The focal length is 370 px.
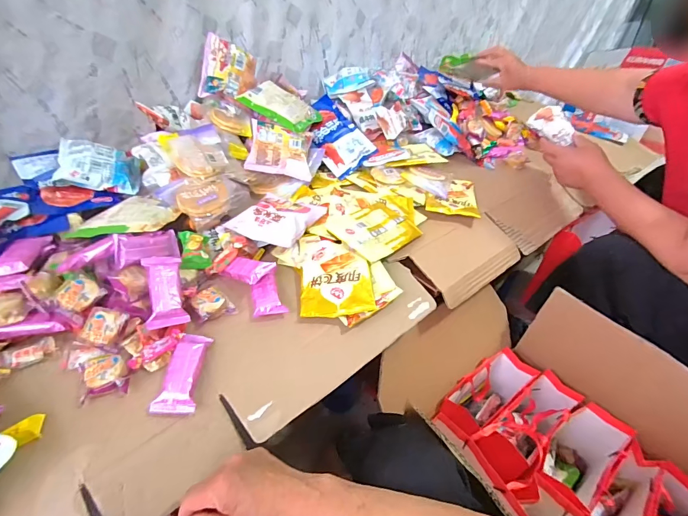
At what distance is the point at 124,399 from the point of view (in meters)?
0.410

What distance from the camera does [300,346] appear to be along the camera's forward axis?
1.590 feet

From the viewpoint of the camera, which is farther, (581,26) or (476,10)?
(581,26)

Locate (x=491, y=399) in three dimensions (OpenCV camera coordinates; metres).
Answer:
(0.304, 0.291, 0.762)

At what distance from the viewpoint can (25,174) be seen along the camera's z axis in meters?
0.593

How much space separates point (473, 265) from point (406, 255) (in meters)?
0.131

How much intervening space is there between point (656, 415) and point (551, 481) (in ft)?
0.697

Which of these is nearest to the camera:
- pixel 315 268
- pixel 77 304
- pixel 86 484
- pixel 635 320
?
pixel 86 484

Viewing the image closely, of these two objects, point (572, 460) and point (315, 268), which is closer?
point (315, 268)

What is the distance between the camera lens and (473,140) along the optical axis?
0.901 meters

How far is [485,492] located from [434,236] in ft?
1.250

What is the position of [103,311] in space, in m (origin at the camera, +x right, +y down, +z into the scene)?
(-0.286, 0.063, 0.438)

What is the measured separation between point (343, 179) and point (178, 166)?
31.7cm

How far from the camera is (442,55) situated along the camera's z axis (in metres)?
1.173

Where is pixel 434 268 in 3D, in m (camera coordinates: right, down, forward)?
(0.152, 0.017, 0.619)

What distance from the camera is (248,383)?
1.455ft

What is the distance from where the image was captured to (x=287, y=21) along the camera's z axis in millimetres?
804

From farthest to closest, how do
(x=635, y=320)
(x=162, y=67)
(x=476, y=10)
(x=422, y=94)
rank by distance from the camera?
(x=476, y=10) > (x=422, y=94) > (x=162, y=67) > (x=635, y=320)

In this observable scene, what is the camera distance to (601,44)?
188.6cm

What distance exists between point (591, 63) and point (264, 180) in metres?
1.992

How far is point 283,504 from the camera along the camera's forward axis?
1.067 feet

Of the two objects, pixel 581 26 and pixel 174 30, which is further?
pixel 581 26

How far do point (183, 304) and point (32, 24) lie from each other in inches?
18.45
